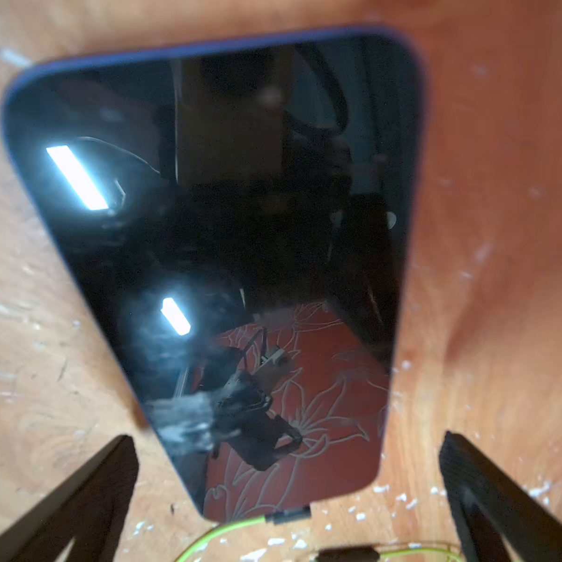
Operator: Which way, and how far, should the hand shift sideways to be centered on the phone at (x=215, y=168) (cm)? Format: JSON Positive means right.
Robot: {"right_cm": -1.3}
